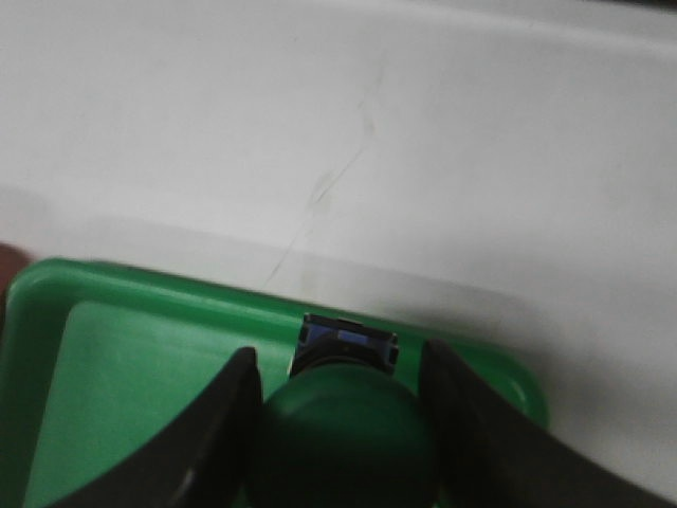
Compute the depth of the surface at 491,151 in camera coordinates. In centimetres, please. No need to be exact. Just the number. 25
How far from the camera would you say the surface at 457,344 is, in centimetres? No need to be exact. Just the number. 22
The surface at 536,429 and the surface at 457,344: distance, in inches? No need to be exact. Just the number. 6
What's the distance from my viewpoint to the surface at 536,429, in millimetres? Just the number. 80
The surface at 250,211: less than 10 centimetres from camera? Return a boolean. false
